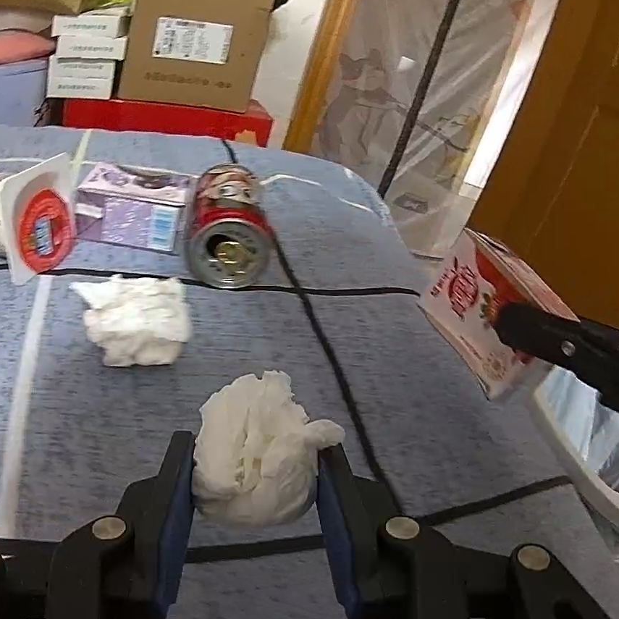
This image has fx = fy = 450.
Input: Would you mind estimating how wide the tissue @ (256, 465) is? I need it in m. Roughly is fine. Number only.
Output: 0.03
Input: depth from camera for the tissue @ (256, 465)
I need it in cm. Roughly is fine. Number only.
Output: 11
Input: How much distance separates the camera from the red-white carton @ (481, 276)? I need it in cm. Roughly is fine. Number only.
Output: 19
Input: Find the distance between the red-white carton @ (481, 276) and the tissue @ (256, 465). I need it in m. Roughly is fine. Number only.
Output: 0.14
